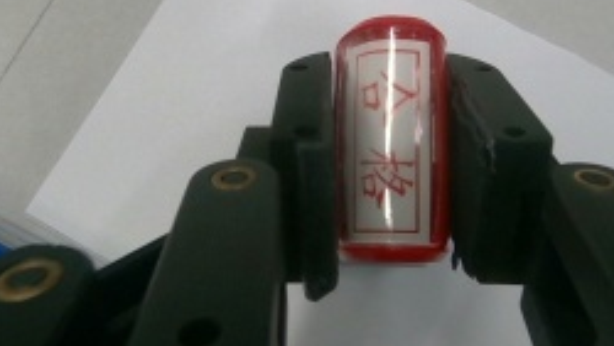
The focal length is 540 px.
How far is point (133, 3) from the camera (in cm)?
13.9
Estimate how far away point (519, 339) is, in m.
0.128
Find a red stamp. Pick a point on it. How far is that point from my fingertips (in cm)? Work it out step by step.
Where the fingertips would meet: pixel (372, 129), depth: about 10.8 cm
Red stamp: pixel (389, 138), depth: about 10.2 cm
Forward = object depth - fingertip depth = 10.2 - 10.8 = -0.6 cm
Right of the fingertips: about 0.3 cm
Down from the fingertips: about 0.2 cm
Straight-line distance = sqrt(forward^2 + right^2 + down^2) = sqrt((-0.6)^2 + 0.3^2 + 0.2^2) = 0.7 cm
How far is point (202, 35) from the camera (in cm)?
13.7
